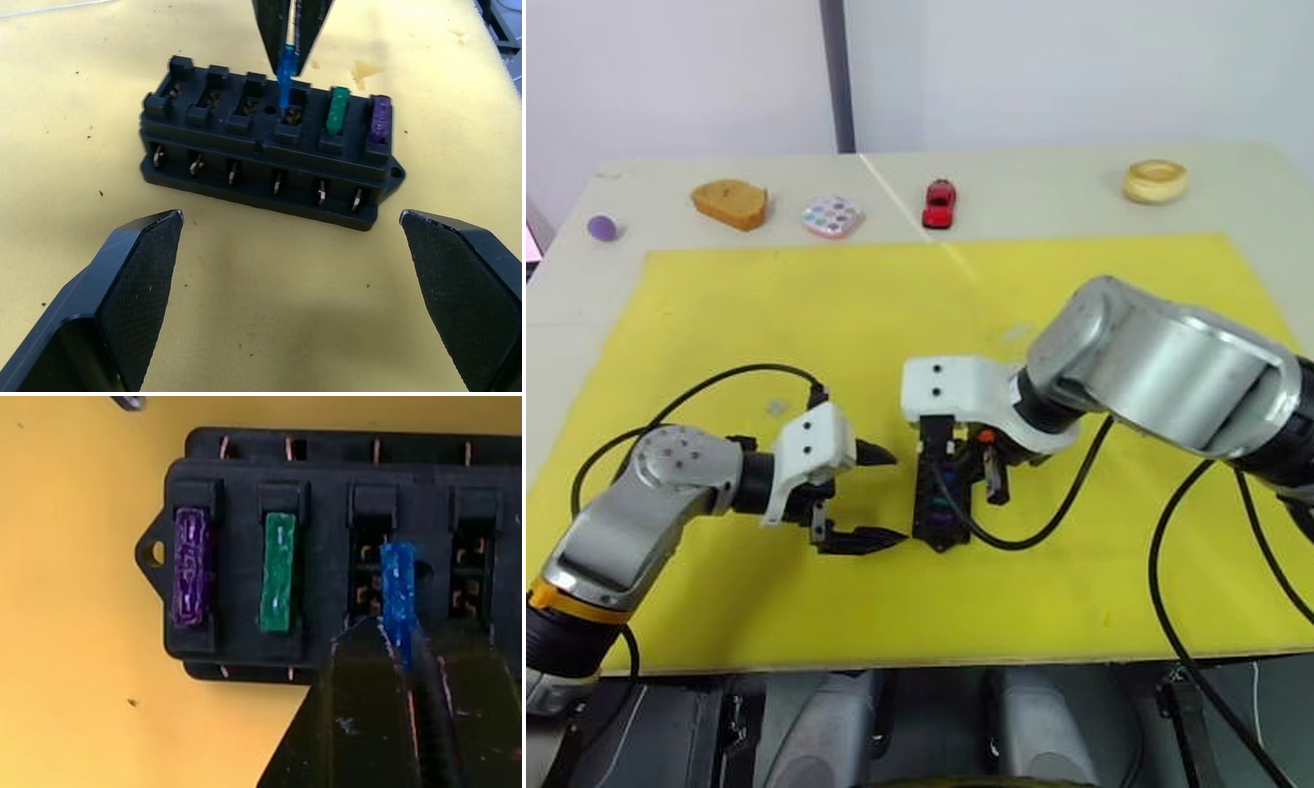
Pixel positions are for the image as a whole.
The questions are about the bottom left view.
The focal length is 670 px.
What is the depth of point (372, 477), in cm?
11.5
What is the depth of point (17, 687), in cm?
14.0
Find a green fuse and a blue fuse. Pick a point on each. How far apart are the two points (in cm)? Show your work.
Green fuse: pixel (278, 573), depth ≈ 11.4 cm
Blue fuse: pixel (399, 585), depth ≈ 10.6 cm
Offset across the image ≈ 2.0 cm
Depth offset = 11.4 - 10.6 = 0.8 cm
Distance = √(offset across the image² + depth offset²) = √(2.0² + 0.8²) = 2.2 cm
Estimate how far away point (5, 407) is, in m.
0.133
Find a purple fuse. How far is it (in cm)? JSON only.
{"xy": [194, 562], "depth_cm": 11.5}
